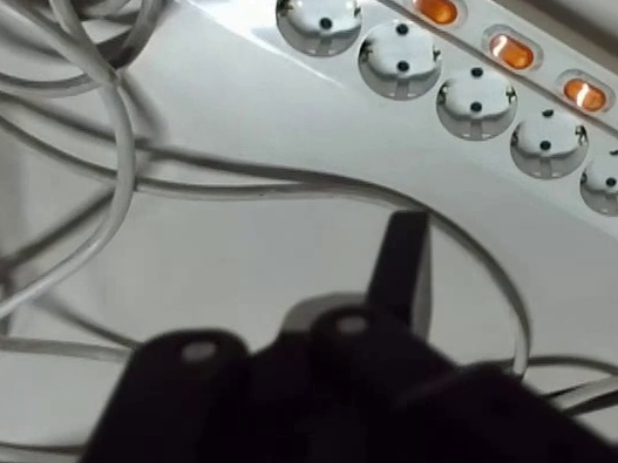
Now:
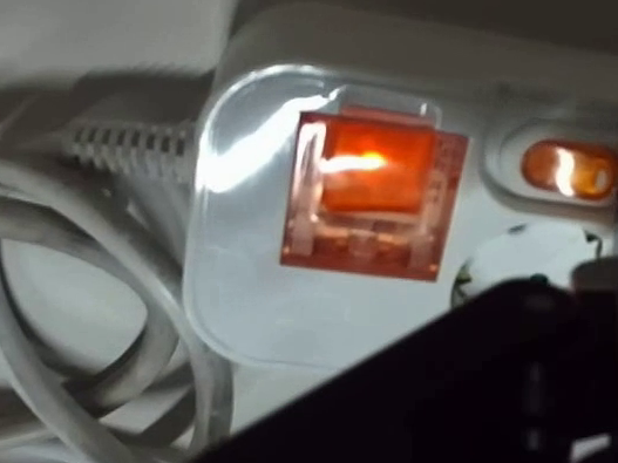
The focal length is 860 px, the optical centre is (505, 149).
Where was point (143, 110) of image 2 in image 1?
out of view
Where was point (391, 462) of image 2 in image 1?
on the gripper
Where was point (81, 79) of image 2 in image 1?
out of view
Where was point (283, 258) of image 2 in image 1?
out of view
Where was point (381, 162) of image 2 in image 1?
out of view
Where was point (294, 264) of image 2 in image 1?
out of view
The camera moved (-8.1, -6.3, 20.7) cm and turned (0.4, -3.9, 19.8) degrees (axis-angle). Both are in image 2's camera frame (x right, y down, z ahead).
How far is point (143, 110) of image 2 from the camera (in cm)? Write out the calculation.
In image 1: out of view, so can't triangulate
Depth by eye ≈ 19.8 cm
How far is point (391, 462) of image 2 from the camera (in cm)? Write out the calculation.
In image 1: it moves with the camera, so can't triangulate
Depth by eye ≈ 9.1 cm
